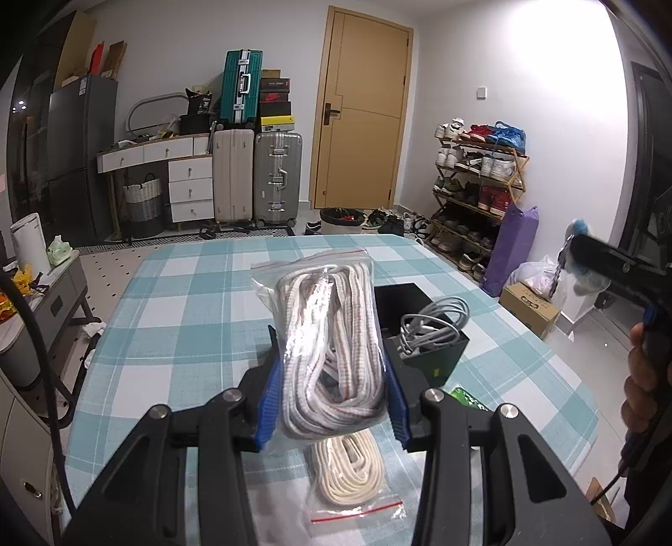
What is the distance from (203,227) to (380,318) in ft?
6.083

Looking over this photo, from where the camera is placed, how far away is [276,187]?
70.97 inches

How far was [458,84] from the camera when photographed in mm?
1537

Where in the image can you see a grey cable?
(437,319)

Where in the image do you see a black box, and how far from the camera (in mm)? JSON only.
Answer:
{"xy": [435, 365], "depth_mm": 237}

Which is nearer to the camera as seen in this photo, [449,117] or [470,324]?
[470,324]

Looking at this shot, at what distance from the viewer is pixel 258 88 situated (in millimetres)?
1446

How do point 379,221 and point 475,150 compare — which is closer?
point 475,150

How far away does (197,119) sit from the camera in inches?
55.25

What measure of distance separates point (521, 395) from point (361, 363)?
303mm

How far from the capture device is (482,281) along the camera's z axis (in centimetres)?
143.4

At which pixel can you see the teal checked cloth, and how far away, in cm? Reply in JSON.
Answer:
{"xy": [198, 319], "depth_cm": 32.8}

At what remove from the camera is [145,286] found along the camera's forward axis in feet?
1.236

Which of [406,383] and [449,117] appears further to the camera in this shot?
[449,117]

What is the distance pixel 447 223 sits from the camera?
1.716 m

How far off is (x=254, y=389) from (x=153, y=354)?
27.2cm

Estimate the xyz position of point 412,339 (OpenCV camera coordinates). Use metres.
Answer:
(0.081, 0.064, 0.257)

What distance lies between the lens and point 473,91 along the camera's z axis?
1417mm

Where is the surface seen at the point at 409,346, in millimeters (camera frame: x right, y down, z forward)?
(77, 69, 253)

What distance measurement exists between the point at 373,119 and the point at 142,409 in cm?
272.2
